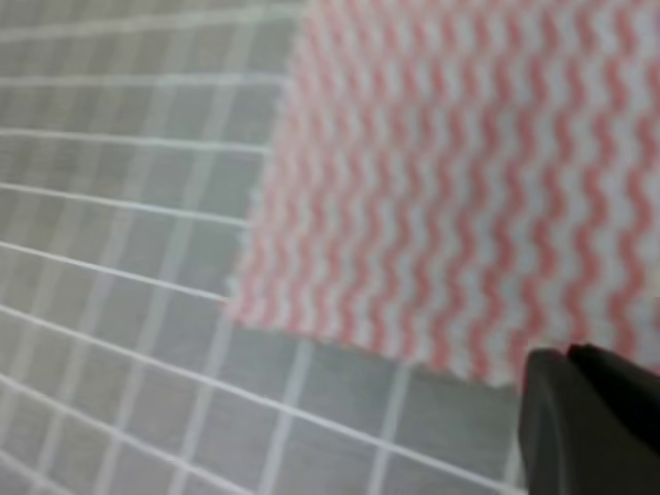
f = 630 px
Question: Distance from camera: which is greater, the surface at (195, 319) or the surface at (616, 233)?
Answer: Of the surface at (195, 319) and the surface at (616, 233), the camera is farther from the surface at (195, 319).

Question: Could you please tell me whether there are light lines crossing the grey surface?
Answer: Yes, light lines cross the grey surface.

Question: How far into the scene is the blurred towel at pixel (464, 175), counting from the camera?
Answer: The distance between the lens and the blurred towel at pixel (464, 175) is 25.2 centimeters.

Question: how far away is the surface at (161, 402) from the camera in this shot
Answer: The distance from the camera to the surface at (161, 402) is 30.8 centimeters.

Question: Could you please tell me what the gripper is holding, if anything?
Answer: Nothing visible

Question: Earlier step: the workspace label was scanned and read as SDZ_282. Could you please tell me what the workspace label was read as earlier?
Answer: The workspace label was read as SDZ_282.

Question: Is the surface at (284, 377) out past 40 centimeters from the camera?
Answer: No.

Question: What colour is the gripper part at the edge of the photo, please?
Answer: Black

